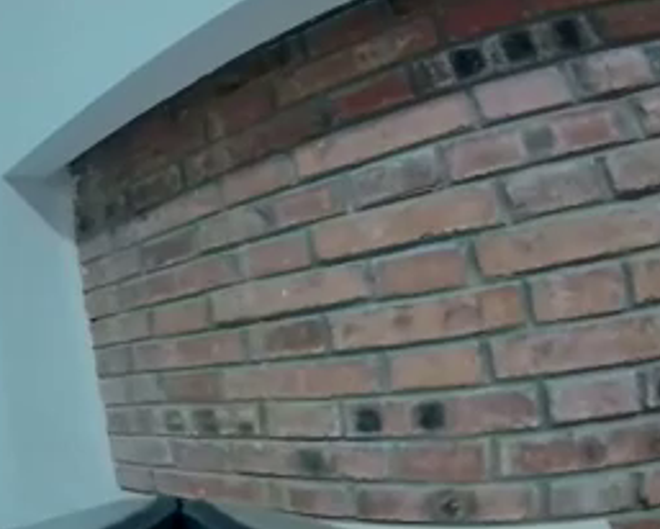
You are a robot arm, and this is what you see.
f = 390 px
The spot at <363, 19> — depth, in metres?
0.54
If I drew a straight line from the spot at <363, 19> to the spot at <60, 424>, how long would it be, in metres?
0.84
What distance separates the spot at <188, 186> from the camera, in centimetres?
61
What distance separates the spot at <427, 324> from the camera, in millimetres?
502
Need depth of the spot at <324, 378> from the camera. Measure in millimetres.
529
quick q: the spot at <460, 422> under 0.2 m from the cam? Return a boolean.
false
